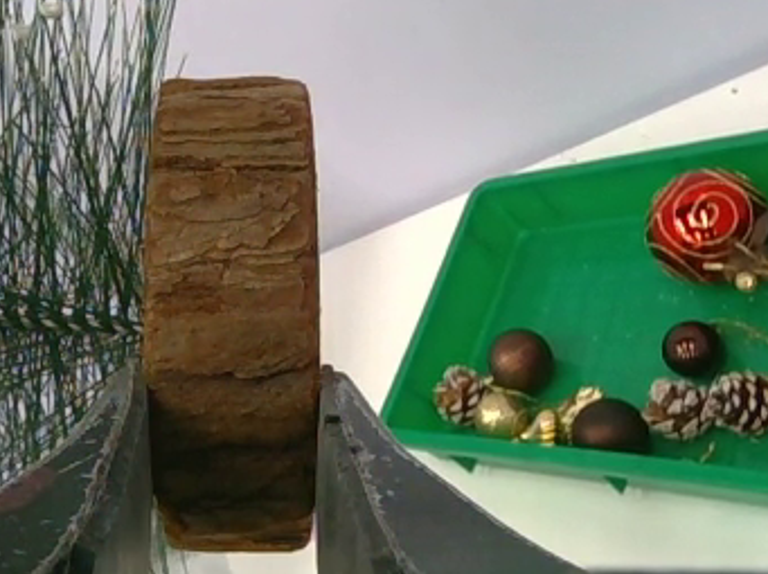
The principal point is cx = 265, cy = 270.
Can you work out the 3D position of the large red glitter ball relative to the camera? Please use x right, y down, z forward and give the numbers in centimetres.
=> (28.2, -4.0, 55.9)
